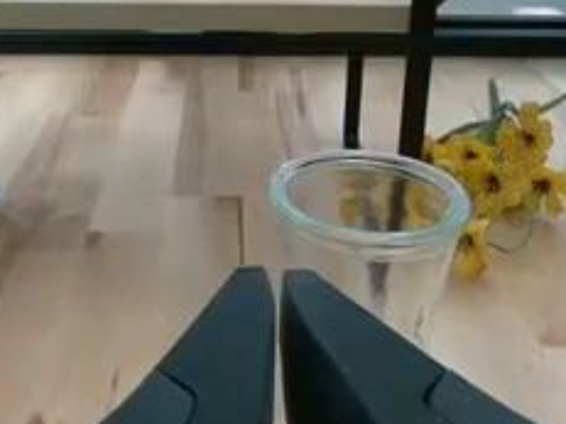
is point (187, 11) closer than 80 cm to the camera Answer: yes
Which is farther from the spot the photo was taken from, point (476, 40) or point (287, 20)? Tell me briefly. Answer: My answer is point (476, 40).
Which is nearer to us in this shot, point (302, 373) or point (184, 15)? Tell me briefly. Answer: Point (302, 373) is nearer the lens.
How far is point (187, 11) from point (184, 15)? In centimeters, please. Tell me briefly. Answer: Best guess: 0.3 cm.
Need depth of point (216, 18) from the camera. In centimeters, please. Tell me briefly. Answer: I'd say 39.6 cm.
